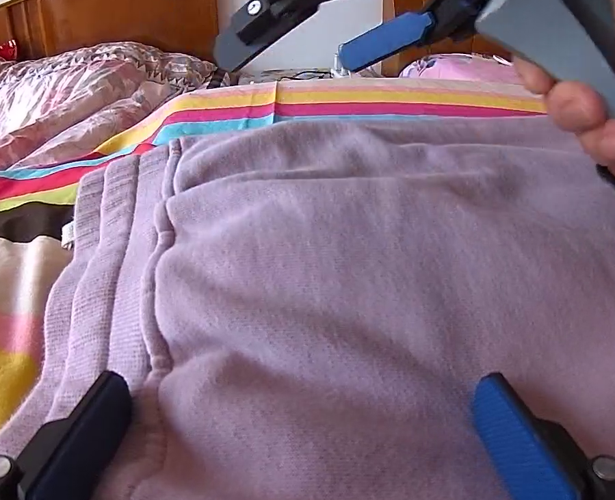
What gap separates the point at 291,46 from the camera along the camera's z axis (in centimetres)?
144.6

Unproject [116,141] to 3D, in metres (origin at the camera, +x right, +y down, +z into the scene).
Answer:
(-0.227, -0.131, 0.457)

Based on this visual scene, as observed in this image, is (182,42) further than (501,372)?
Yes

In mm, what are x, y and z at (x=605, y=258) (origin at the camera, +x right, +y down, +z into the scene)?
(122, 2, 142)

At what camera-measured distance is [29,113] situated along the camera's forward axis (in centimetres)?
97.4

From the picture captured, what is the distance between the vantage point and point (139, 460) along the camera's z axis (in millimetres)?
86

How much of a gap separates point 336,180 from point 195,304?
0.227 ft

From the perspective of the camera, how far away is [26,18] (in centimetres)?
115.4

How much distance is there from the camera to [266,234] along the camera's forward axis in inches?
5.37

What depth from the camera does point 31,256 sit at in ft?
0.65

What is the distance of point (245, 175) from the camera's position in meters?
0.17

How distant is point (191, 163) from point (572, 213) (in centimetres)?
17.3

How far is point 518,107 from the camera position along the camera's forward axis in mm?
435

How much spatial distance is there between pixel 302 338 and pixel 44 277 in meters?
0.15

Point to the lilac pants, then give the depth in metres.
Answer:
[375,308], 0.122 metres

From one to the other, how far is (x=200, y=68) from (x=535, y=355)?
139.2 centimetres

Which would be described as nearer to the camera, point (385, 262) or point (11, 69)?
point (385, 262)

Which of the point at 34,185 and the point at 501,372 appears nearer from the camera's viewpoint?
the point at 501,372
